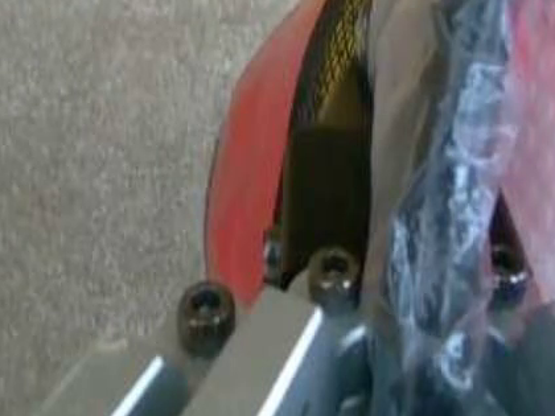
Q1. How far back from the lens is the surface at (53, 0)?
(a) 205.1 centimetres
(b) 94.6 centimetres
(c) 43.7 centimetres
A1. (c)

Q2. I want to know how far the surface at (181, 138) is from the camera.
(a) 95.3 centimetres
(b) 45.9 centimetres
A2. (b)

Q3. Give me the range from the camera to the surface at (29, 53).
(a) 19.8 centimetres
(b) 42.1 centimetres
(c) 89.7 centimetres
A3. (b)

Q4. Estimate how far the surface at (1, 392) lies from the surface at (23, 244) in the physical scene.
(a) 11.1 centimetres
(b) 6.3 centimetres
(c) 19.6 centimetres
(d) 34.5 centimetres
A4. (b)

Q5. Where along the depth axis is the surface at (81, 160), counting from the camera?
(a) 19.9 centimetres
(b) 42.1 centimetres
A5. (b)

Q6. Give me the depth of the surface at (1, 392).
(a) 37.0 centimetres
(b) 22.2 centimetres
A6. (a)

Q7. What's the range from the camera to the surface at (23, 244)?
(a) 39.3 centimetres
(b) 72.8 centimetres
(c) 135.2 centimetres
(d) 250.8 centimetres
A7. (a)

Q8. What's the distance from my viewpoint to the surface at (9, 20)?
(a) 24.6 centimetres
(b) 42.0 centimetres
(c) 14.4 centimetres
(d) 71.7 centimetres
A8. (b)

